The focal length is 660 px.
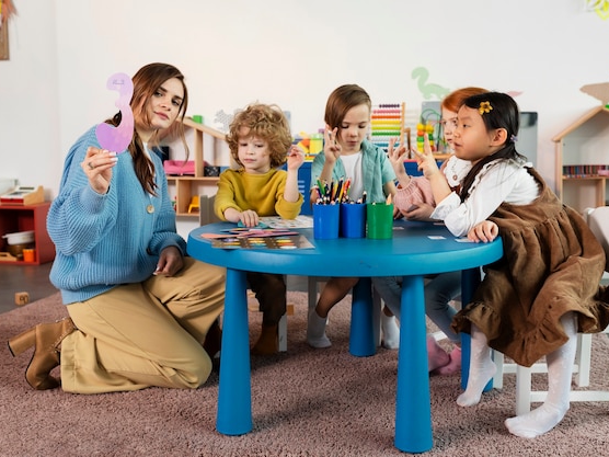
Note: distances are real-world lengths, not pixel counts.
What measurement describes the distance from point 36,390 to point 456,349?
1409 mm

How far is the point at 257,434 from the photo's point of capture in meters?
1.77

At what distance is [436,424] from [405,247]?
56 cm

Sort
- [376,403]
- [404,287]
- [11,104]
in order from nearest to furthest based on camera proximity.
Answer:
[404,287] → [376,403] → [11,104]

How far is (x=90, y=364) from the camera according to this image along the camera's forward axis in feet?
6.86

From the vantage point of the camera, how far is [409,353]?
161 cm

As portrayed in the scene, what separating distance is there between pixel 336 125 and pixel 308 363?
2.94 ft

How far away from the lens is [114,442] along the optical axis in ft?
5.69

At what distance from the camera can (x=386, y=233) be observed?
69.7 inches

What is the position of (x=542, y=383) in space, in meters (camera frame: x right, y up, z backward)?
(0.81, -0.52, -2.21)

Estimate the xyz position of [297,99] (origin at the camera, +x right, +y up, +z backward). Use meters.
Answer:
(-0.05, 0.88, -4.47)

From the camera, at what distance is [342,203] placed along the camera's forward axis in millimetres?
1800

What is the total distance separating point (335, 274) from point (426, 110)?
2987 mm

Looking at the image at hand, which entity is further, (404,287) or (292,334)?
(292,334)

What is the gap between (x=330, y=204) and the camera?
1.77 m

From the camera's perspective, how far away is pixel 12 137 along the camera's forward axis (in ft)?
16.3

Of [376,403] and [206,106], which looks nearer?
[376,403]

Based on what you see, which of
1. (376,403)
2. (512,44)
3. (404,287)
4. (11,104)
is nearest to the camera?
(404,287)

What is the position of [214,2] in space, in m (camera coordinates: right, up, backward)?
(-0.62, 1.56, -4.54)

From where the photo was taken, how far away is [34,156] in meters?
4.94

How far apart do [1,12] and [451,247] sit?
14.7ft

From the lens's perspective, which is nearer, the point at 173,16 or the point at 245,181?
the point at 245,181

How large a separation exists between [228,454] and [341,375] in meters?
0.69
